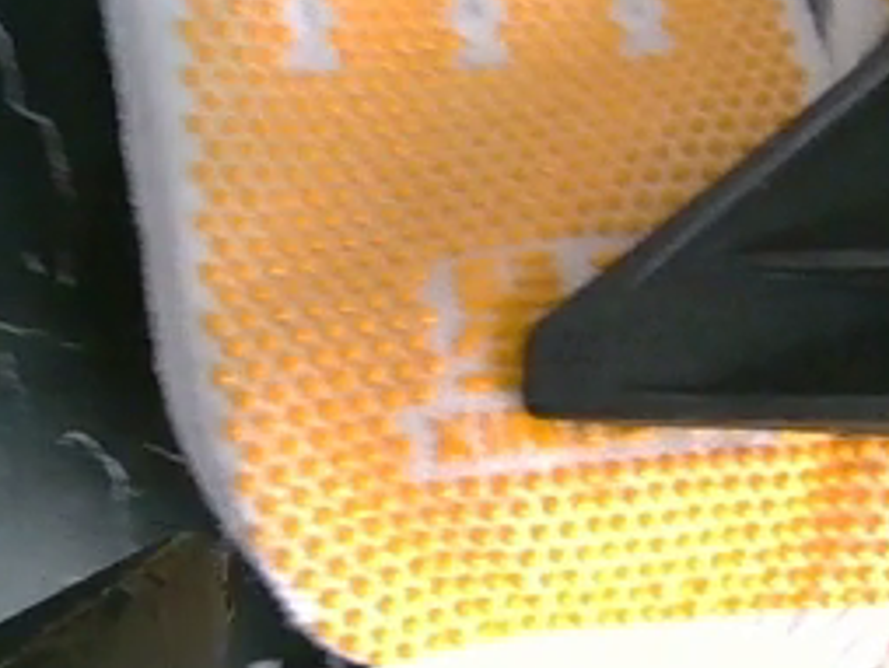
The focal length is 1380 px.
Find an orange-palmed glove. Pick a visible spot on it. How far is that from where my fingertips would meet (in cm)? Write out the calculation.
Where the fingertips would meet: at (628, 569), depth ≈ 14.9 cm
Orange-palmed glove: at (456, 1), depth ≈ 21.6 cm
Forward = object depth − fingertip depth = 21.6 − 14.9 = 6.7 cm
Right of the fingertips ≈ -2.7 cm
Down from the fingertips ≈ -8.1 cm
Distance = √(forward² + right² + down²) = √(6.7² + (-2.7)² + (-8.1)²) = 10.9 cm
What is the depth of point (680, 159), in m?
0.205
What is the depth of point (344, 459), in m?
0.187
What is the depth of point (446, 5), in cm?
21.5
